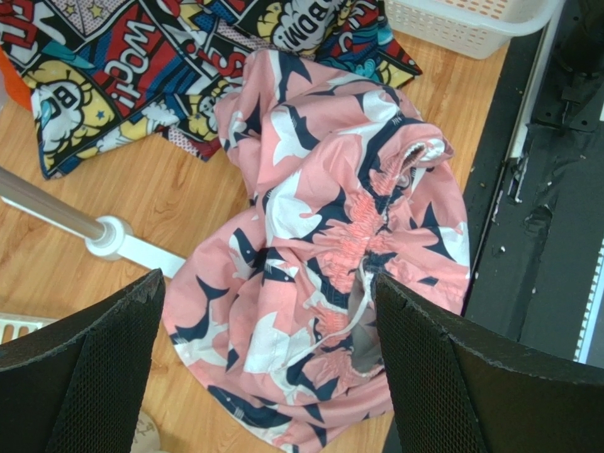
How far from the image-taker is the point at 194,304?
0.484 meters

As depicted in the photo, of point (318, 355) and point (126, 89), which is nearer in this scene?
point (318, 355)

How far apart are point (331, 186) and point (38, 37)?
401 mm

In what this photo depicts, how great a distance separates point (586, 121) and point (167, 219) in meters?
0.540

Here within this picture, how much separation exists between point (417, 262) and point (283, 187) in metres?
0.178

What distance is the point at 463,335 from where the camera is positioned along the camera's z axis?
0.093m

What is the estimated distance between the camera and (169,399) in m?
0.490

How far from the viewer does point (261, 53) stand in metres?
0.532

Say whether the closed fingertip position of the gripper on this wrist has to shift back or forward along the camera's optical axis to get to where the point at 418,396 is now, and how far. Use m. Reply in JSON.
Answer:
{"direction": "back", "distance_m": 0.045}

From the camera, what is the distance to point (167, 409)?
1.598ft

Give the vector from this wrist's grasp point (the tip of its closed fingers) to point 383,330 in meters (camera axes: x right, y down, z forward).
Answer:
(0.039, 0.013, -0.015)

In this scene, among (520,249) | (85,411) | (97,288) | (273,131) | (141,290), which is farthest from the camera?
(97,288)

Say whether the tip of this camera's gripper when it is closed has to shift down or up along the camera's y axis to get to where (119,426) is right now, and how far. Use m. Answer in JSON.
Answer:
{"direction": "down", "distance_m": 0.032}

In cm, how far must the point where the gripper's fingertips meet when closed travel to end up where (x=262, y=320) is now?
26.9

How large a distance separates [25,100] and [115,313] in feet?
2.150

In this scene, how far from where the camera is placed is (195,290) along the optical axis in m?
0.480

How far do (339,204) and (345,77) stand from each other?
0.196 m

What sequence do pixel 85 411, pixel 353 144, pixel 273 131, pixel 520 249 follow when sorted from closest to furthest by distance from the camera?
1. pixel 85 411
2. pixel 353 144
3. pixel 273 131
4. pixel 520 249

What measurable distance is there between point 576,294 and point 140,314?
50.3 cm

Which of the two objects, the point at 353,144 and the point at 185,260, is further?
the point at 185,260

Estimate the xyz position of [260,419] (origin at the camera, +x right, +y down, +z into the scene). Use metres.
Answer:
(-0.048, 0.220, 0.458)

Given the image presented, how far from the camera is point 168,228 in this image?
0.545 metres

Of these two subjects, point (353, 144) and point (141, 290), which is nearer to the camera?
point (141, 290)

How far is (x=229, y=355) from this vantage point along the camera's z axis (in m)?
0.448

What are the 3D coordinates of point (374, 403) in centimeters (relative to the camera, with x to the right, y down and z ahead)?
(7.2, 17.7, 41.1)

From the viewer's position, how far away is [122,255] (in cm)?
52.3

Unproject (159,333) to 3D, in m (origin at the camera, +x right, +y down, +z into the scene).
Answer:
(-0.184, 0.138, 0.511)
